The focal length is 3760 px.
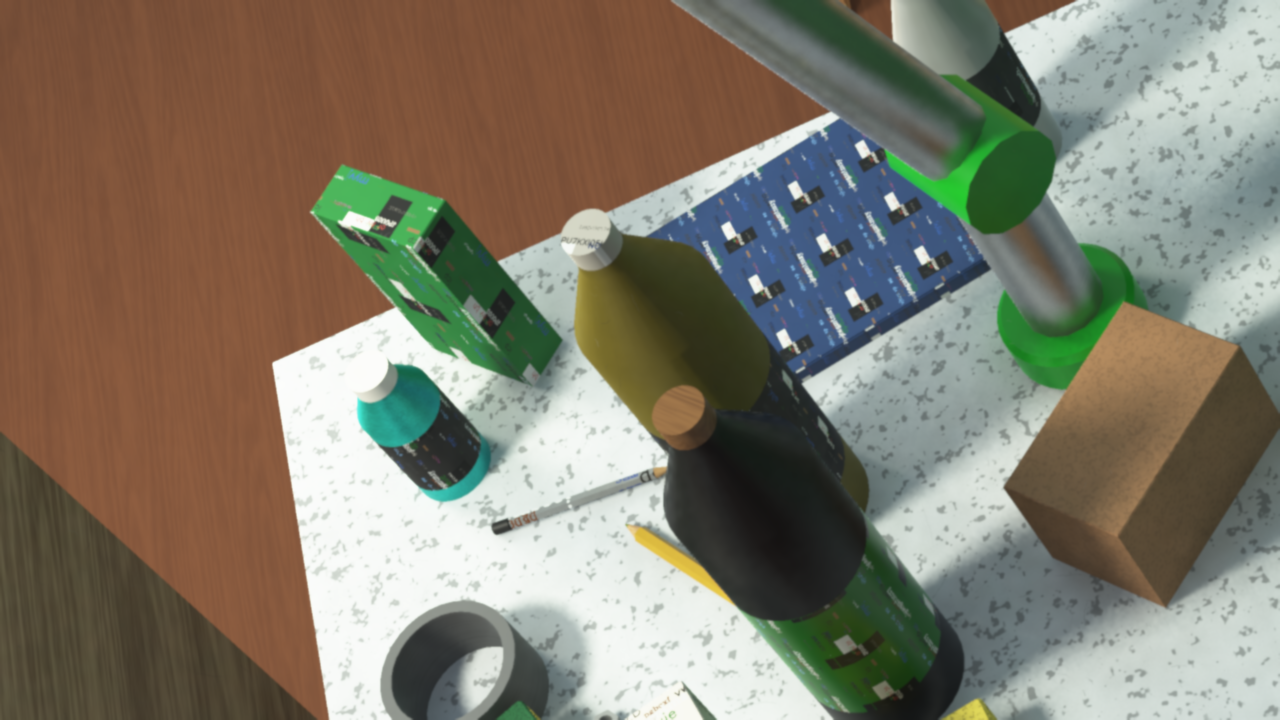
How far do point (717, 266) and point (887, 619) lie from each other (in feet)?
1.241

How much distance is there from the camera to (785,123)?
11.667 ft

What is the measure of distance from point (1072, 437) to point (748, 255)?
339 millimetres

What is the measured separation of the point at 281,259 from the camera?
3.743 metres

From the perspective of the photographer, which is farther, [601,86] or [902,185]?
[601,86]

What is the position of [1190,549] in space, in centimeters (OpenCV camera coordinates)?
(31.4, 10.8, 214.0)

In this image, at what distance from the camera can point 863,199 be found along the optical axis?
2.374 m

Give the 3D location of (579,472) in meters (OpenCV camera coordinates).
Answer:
(-0.038, 0.071, 2.374)

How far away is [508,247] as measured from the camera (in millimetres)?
3623

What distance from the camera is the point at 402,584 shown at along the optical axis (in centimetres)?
238.7

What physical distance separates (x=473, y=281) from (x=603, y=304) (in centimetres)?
29.1

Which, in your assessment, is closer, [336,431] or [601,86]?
[336,431]

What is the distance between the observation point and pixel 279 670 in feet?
11.388

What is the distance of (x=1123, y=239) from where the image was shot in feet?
7.509

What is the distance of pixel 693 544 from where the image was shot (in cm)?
200.7

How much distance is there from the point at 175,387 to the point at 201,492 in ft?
0.452

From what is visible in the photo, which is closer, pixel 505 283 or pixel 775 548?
pixel 775 548

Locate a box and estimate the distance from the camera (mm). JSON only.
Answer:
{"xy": [437, 274], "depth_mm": 2321}
